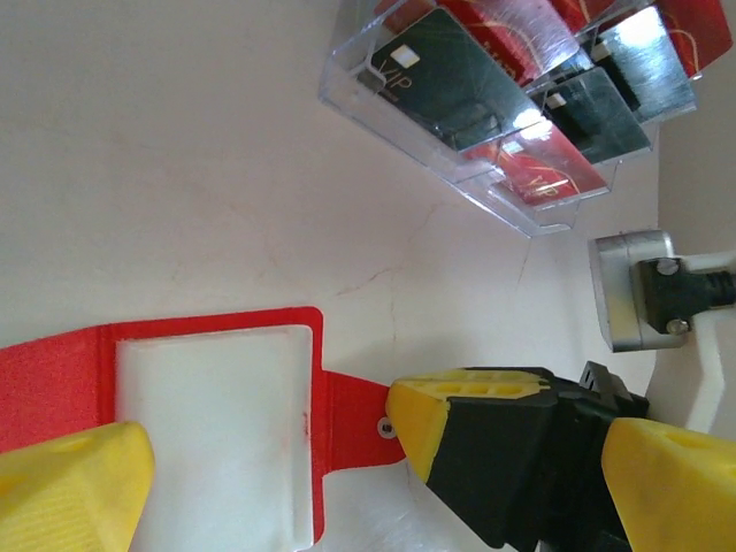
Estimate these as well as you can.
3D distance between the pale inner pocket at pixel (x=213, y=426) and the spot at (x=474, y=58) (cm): 18.7
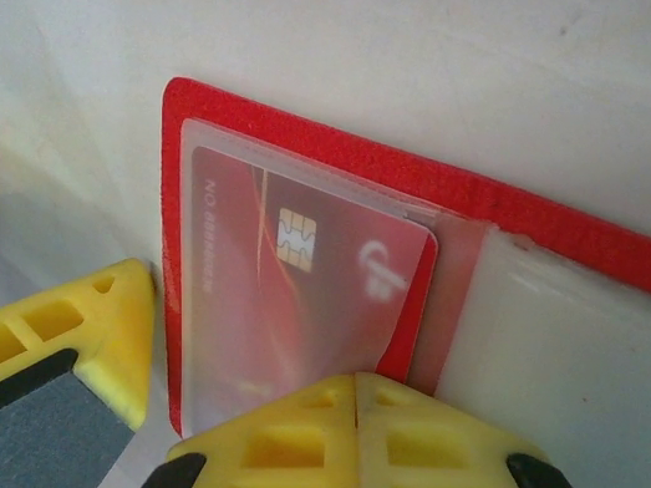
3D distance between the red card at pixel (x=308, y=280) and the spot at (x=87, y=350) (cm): 4.9
